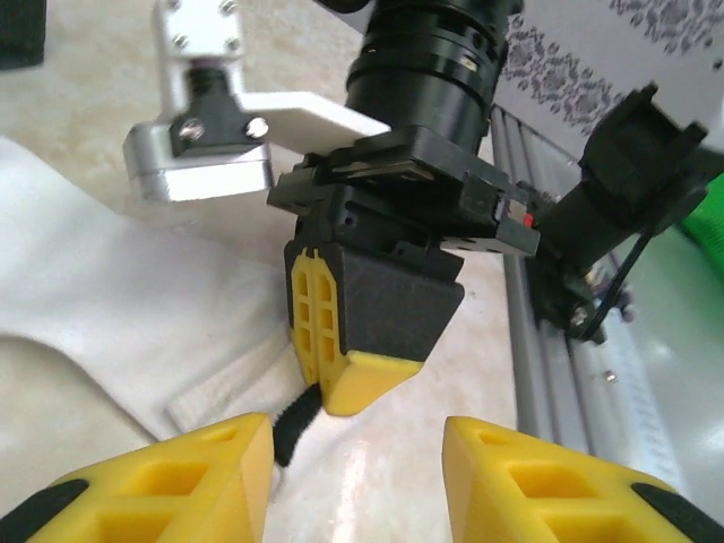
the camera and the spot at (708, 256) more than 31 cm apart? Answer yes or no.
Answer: Yes
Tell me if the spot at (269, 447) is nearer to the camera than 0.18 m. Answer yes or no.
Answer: Yes
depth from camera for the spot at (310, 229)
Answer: Depth: 16.8 cm.
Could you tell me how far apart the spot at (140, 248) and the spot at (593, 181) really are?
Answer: Just about 33.5 cm.
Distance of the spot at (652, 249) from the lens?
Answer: Close to 59.0 cm.
